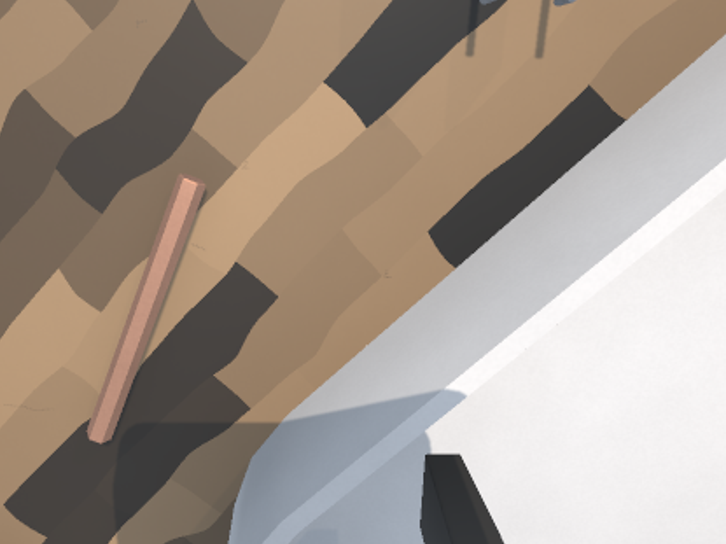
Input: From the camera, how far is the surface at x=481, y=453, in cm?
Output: ~13.9 cm
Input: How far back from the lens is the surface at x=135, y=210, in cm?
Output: ~11.8 cm
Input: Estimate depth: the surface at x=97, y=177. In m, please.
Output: ~0.116 m
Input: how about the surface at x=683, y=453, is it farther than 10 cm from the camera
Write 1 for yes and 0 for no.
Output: 1
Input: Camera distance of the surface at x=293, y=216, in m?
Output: ~0.122 m
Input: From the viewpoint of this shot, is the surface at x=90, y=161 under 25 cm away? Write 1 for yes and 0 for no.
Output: 1
